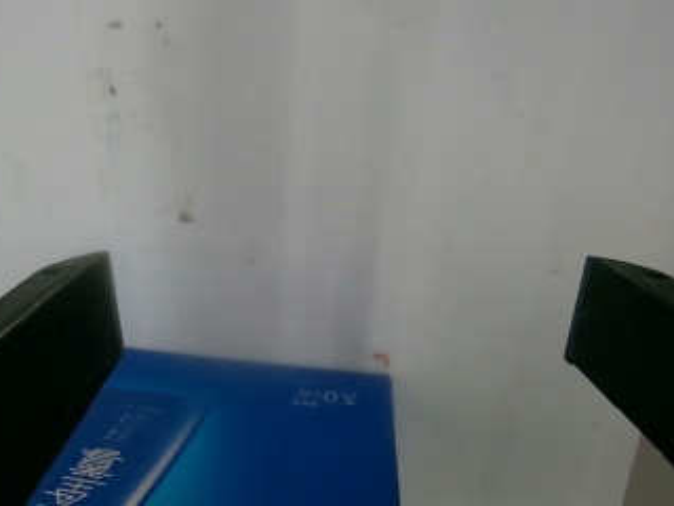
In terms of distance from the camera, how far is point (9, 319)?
63 millimetres

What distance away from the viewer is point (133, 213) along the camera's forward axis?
0.814 ft

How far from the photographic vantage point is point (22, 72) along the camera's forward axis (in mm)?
229

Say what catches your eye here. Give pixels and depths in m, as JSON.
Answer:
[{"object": "blue box", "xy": [272, 443], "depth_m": 0.203}]

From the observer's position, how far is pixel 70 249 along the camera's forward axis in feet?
0.843

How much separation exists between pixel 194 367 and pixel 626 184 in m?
0.242

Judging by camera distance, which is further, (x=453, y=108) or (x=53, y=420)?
(x=453, y=108)

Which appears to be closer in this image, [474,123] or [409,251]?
[474,123]

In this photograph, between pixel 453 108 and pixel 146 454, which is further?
pixel 453 108

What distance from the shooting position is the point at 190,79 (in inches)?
8.88

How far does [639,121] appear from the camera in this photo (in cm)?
22.1

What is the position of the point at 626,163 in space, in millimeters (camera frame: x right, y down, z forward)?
(136, -42, 227)

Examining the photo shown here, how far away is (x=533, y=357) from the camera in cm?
25.8

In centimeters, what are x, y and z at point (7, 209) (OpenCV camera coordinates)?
(-19.5, -2.6, 25.3)

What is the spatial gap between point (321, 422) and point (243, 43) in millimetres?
187

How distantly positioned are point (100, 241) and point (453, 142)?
201 millimetres

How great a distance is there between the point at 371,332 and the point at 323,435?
2.67 inches

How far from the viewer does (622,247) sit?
0.781 ft
